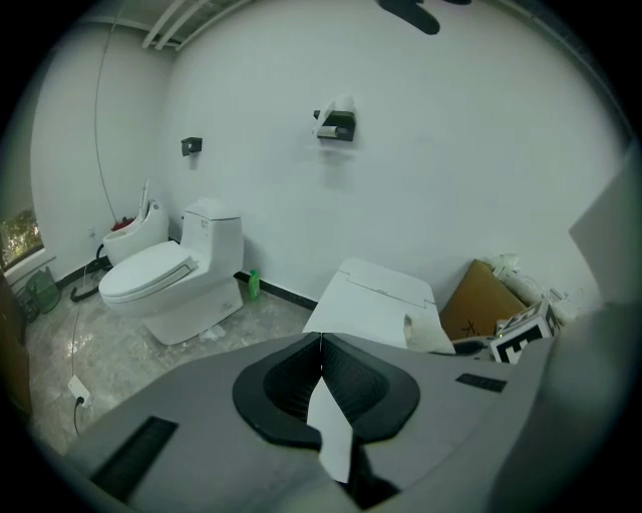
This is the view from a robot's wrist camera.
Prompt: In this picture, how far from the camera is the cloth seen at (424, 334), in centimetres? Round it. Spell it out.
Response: Twenty centimetres

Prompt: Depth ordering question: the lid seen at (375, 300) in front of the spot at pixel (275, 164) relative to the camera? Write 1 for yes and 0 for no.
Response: 1

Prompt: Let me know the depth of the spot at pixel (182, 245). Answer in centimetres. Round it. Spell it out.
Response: Seventy-three centimetres

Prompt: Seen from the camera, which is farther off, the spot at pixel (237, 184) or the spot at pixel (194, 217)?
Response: The spot at pixel (237, 184)

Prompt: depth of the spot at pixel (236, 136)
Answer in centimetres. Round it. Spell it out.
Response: Seventy-four centimetres

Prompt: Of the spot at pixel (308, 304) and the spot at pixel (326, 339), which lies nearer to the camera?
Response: The spot at pixel (326, 339)

